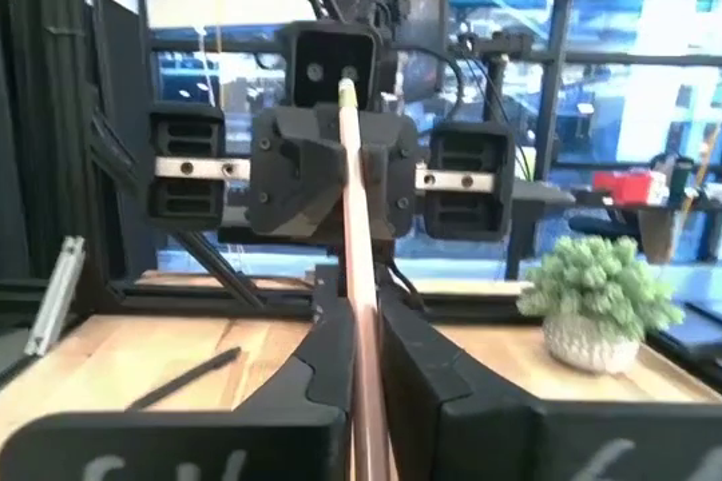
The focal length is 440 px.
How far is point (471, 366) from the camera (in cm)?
6.9
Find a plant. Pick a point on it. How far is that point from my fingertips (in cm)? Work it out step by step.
Where the fingertips would meet: at (367, 314), depth ~ 10.9 cm
Plant: at (594, 282), depth ~ 43.3 cm
Forward = object depth - fingertip depth = 43.3 - 10.9 = 32.4 cm
Right of the fingertips ~ 25.9 cm
Down from the fingertips ~ 2.4 cm
Total distance = sqrt(forward**2 + right**2 + down**2) = sqrt(32.4**2 + 25.9**2 + 2.4**2) = 41.5 cm
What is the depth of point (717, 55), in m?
3.10
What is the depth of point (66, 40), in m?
0.49
